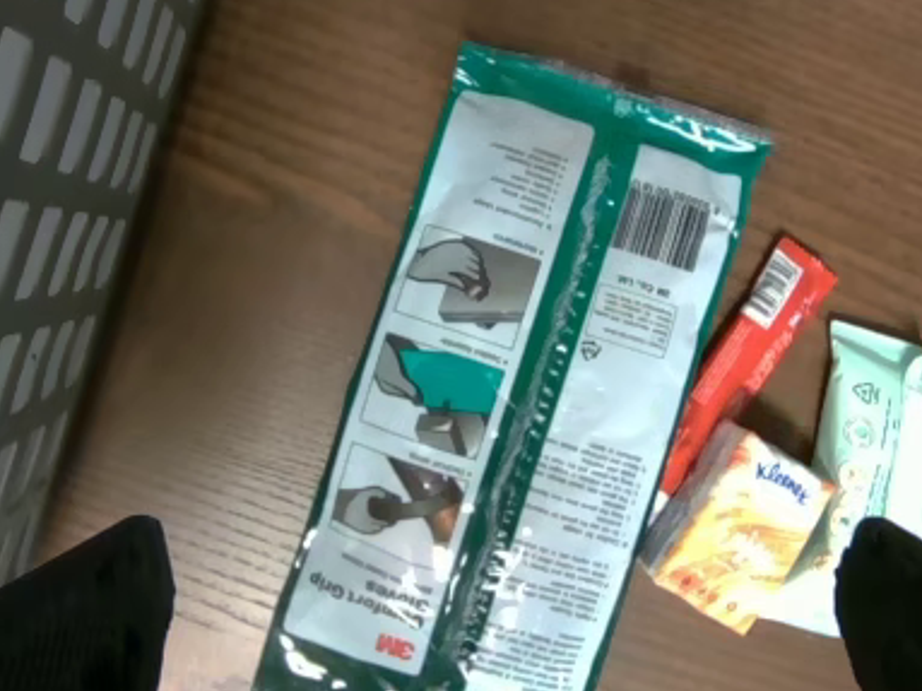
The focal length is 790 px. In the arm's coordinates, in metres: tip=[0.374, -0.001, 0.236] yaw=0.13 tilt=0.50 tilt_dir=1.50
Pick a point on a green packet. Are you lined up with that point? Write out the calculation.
Green packet: pixel (578, 210)
Going straight down, the gripper lands at: (439, 382)
Gap right in the image ≈ 0.057 m
Gap up in the image ≈ 0.072 m
Image right, in the arm's axes = (cos(yaw), sin(yaw)) = (cos(0.13), sin(0.13)) = (0.992, 0.130)
Image up, in the arm's axes = (-sin(yaw), cos(yaw)) = (-0.130, 0.992)
Move = gap right · image right + gap up · image up = 0.057 · (0.992, 0.130) + 0.072 · (-0.130, 0.992) = (0.047, 0.079) m
New position = tip + move = (0.374, -0.001) + (0.047, 0.079) = (0.421, 0.078) m
Length of the move = √(0.047² + 0.079²) = 0.092 m
Lined up (within 0.02 m)? 0.092 ≥ 0.02, so no
